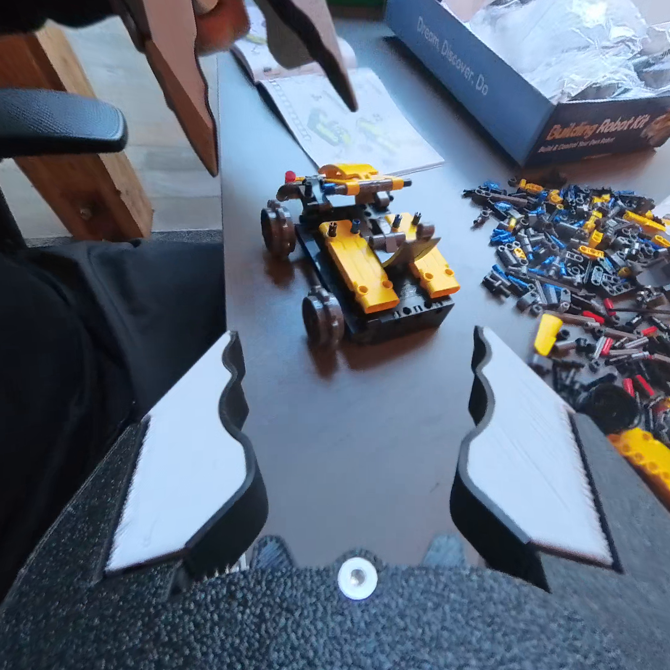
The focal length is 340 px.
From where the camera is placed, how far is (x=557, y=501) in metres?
0.062

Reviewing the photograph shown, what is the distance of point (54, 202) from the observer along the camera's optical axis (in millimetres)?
990

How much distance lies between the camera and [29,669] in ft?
0.148

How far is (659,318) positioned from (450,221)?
0.605 ft

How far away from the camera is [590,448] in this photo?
0.238ft

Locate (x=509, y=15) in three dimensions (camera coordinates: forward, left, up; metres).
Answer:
(0.405, -0.205, 0.363)

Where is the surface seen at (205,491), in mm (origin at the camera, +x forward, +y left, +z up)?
(68, 26, -32)

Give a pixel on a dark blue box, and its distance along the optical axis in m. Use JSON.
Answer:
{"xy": [538, 71], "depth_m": 0.415}

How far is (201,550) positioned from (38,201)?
158.5cm

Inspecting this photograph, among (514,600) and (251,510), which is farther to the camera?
(251,510)

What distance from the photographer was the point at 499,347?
0.374 ft

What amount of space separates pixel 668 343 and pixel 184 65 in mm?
361

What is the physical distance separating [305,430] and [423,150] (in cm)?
30.8

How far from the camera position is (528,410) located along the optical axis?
85mm

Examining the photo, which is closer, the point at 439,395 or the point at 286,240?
the point at 439,395

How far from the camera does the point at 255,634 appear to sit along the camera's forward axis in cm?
4.3

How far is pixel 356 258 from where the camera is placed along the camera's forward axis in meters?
0.215

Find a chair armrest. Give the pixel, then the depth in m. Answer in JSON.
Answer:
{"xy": [35, 119], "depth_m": 0.363}

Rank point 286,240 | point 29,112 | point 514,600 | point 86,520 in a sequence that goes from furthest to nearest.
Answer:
point 29,112, point 286,240, point 86,520, point 514,600
